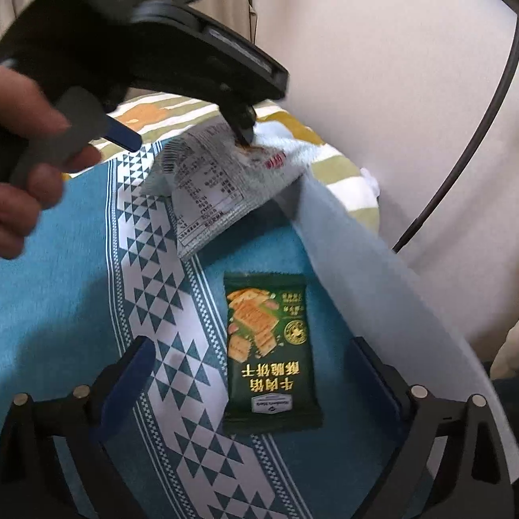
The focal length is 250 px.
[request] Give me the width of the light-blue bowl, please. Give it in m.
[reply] no light-blue bowl in this image
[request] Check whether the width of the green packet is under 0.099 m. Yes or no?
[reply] yes
